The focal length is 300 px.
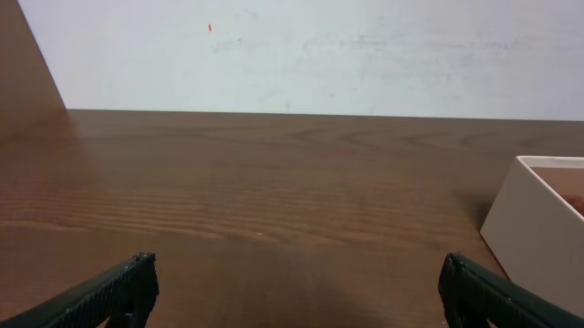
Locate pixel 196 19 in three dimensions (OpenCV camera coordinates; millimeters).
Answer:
(-180, -268, 544)

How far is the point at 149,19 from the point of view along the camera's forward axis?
0.55 meters

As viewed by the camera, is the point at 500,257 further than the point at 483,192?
No

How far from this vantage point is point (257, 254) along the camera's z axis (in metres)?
0.31

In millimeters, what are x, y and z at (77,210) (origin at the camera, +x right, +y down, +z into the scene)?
(-276, 59, 373)

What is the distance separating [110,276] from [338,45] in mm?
548

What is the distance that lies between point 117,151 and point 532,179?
1.854ft

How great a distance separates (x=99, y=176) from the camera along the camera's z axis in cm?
43.8

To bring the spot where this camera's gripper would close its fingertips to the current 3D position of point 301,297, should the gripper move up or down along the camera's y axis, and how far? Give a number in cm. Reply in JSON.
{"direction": "down", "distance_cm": 8.9}

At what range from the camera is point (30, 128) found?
581mm

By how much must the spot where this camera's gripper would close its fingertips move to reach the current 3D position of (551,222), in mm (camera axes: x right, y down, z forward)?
(204, 12, 135)

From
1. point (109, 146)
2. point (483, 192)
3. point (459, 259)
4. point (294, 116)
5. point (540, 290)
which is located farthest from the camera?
point (294, 116)

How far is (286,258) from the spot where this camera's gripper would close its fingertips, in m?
0.22

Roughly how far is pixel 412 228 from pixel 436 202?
0.212 feet

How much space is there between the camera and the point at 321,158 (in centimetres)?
47.9

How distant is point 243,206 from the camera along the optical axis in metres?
0.38

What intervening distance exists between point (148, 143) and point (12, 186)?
19.1cm

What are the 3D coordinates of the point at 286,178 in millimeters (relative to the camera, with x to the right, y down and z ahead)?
(-10, 20, 432)

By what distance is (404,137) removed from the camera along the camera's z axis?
1.753 feet

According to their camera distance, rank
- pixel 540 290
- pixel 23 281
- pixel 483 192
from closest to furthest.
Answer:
pixel 540 290
pixel 23 281
pixel 483 192

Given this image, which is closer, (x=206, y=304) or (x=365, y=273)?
(x=206, y=304)

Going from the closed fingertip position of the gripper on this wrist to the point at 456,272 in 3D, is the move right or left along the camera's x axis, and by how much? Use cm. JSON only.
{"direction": "right", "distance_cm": 4.7}

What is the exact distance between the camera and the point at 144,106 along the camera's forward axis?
0.65 metres

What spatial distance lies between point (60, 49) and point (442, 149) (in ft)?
2.49

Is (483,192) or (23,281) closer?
(23,281)

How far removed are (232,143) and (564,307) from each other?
45.5 cm

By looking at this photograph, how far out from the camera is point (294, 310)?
261 millimetres
